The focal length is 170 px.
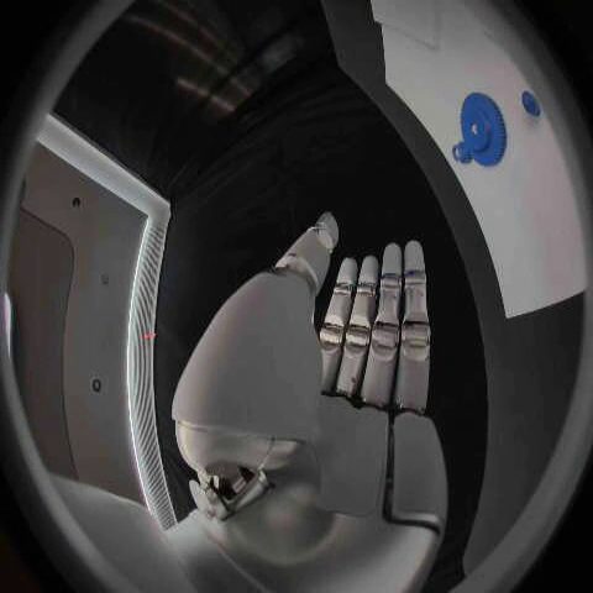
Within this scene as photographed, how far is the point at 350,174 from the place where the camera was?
62.2 cm

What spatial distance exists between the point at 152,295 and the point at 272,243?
1167mm

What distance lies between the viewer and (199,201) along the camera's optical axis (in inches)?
39.87

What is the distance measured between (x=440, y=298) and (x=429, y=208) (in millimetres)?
275

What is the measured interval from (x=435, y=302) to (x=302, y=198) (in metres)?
0.62

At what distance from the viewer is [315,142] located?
711 millimetres

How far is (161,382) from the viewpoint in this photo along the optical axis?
3.167 ft

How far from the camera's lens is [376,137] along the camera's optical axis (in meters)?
0.59

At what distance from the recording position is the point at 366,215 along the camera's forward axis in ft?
1.89

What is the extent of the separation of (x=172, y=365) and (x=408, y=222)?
4.787ft

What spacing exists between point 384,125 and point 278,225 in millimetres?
674

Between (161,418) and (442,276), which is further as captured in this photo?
(161,418)

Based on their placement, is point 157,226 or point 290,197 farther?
point 157,226

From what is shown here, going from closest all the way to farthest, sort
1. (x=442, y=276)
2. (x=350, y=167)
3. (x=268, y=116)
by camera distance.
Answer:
(x=442, y=276), (x=350, y=167), (x=268, y=116)

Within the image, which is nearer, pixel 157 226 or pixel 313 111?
pixel 313 111

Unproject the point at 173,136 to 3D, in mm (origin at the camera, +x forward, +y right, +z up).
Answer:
(781, -901, 929)

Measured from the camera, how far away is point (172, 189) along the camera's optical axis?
3.673 feet

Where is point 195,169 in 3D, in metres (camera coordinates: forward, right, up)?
(1.051, -0.832, 0.827)

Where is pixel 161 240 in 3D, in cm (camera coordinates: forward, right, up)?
(114.1, -120.8, 39.9)

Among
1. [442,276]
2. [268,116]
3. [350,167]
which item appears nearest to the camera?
[442,276]

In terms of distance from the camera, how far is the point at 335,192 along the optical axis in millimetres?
637

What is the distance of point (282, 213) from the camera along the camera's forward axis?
720 millimetres

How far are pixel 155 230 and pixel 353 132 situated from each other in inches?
62.90
